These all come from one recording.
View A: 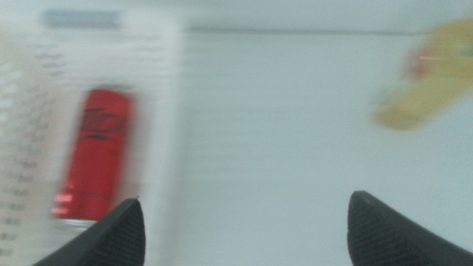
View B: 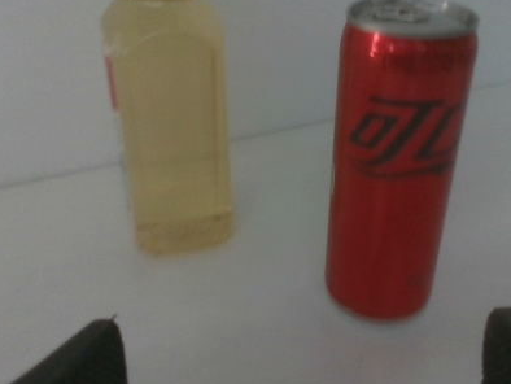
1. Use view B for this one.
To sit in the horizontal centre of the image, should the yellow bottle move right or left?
Right.
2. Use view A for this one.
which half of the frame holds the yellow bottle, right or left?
Right.
